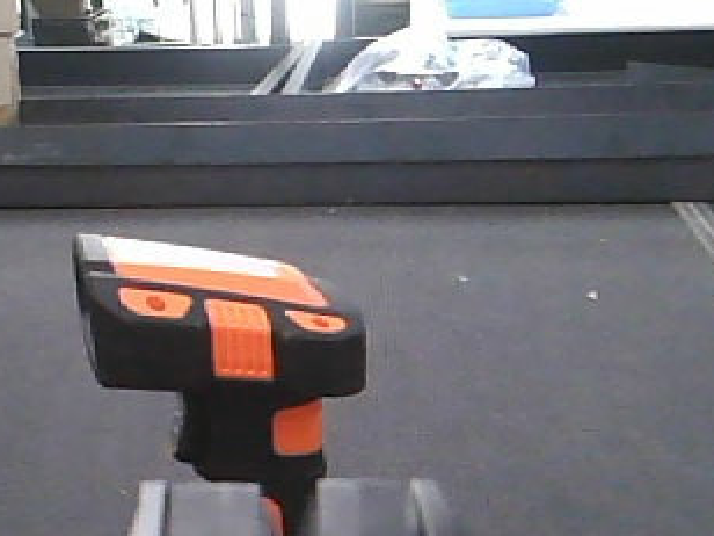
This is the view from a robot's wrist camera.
**Estimate, in the real 3D scene, the distance from the spot at [566, 52] to the spot at [404, 66].**
It's about 407 millimetres.

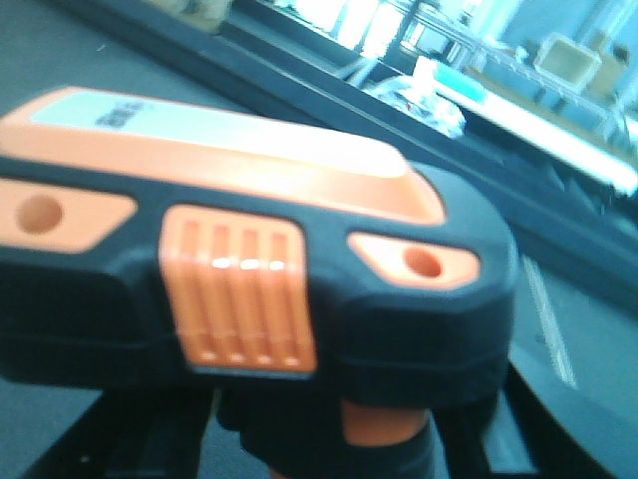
**Estimate, in the real 3D scene, the distance from the spot at [144, 310] to the spot at [115, 154].**
It's about 24 millimetres.

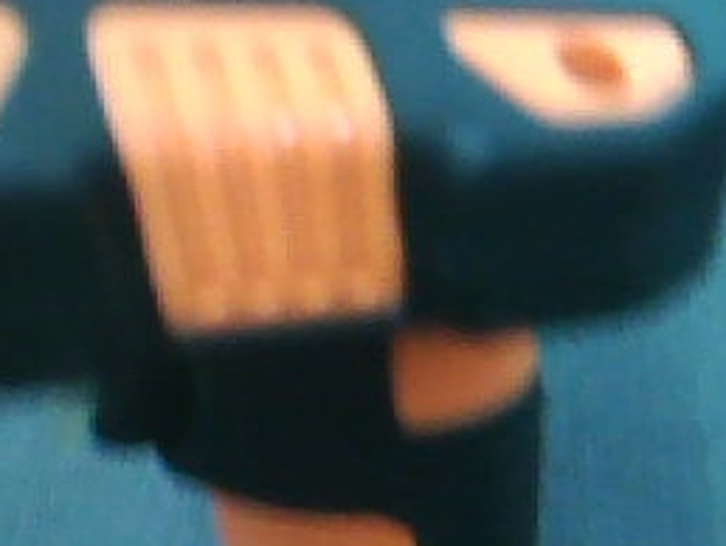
**Estimate, in the real 3D scene, the distance from the spot at [595, 201] to the spot at [448, 181].**
It's about 14 millimetres.

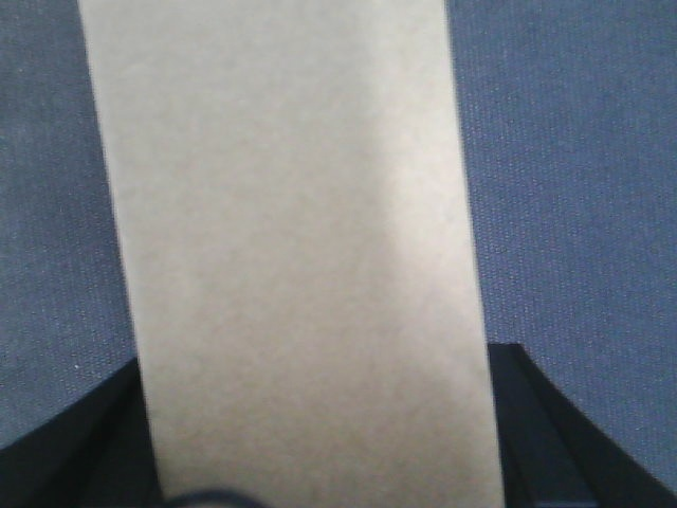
**Estimate, in the real 3D scene, the distance from the spot at [383, 375] to the spot at [571, 272].**
It's about 186 millimetres.

